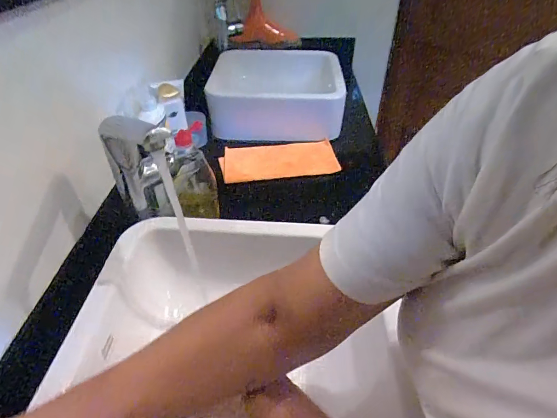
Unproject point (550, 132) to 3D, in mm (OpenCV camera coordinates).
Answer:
(127, -36, 171)

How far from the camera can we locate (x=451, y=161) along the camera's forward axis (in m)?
0.20

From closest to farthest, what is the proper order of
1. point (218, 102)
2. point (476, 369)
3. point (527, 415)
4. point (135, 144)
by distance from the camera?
point (527, 415) → point (476, 369) → point (135, 144) → point (218, 102)

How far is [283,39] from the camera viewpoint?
142.2 cm

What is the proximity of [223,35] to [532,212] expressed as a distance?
51.96 inches

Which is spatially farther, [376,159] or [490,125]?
[376,159]

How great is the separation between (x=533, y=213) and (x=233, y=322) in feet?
0.73

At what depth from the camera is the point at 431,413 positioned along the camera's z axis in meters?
0.27

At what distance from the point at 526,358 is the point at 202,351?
226 mm

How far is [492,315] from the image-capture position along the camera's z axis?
21.7 cm

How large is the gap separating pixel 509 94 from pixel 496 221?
6.5 centimetres

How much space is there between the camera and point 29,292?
1.731ft

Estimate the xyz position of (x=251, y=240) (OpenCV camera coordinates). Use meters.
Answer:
(-0.042, 0.049, 0.535)

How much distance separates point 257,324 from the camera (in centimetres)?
30.2

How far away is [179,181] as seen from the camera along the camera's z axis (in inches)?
25.04

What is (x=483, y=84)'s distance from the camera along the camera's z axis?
20.5cm

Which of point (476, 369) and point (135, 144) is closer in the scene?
point (476, 369)

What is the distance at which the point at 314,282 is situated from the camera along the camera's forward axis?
0.30m

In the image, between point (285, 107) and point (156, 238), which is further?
point (285, 107)

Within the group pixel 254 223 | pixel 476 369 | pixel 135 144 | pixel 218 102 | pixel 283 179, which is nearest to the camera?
pixel 476 369

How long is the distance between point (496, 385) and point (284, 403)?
169 mm

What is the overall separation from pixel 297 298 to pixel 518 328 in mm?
155

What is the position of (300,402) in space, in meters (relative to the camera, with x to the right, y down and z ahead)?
(0.019, 0.171, 0.312)
